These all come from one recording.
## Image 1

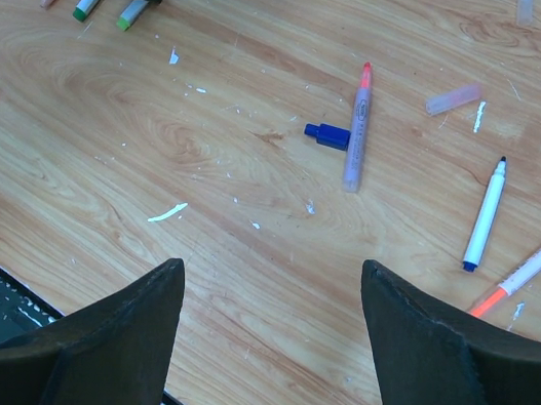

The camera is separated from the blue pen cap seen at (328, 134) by three hundred millimetres.
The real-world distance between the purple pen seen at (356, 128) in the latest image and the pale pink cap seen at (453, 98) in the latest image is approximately seventy-four millimetres.
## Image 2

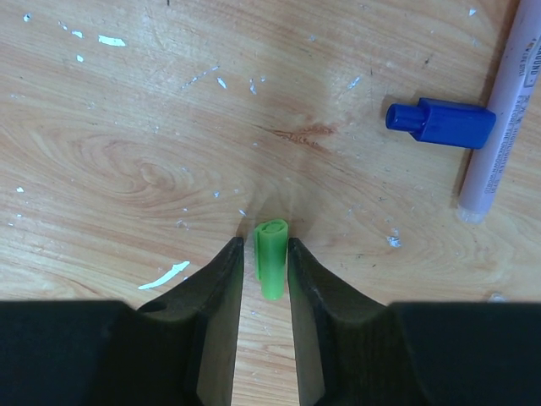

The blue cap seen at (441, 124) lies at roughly one hundred nine millimetres from the camera.
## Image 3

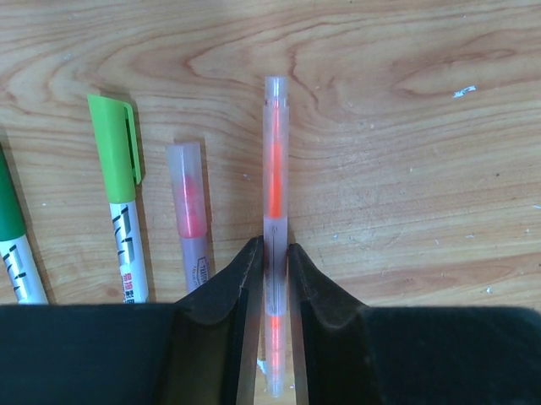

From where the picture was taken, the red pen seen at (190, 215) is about one hundred thirty-four millimetres away.
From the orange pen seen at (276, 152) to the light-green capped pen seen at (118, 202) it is sixty-six millimetres.
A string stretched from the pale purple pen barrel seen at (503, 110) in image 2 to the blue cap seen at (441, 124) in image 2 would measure twenty-one millimetres.
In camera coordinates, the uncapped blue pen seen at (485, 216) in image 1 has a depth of two hundred seventy-three millimetres.
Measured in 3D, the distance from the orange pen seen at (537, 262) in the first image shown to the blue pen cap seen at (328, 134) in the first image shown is one hundred sixty-seven millimetres.
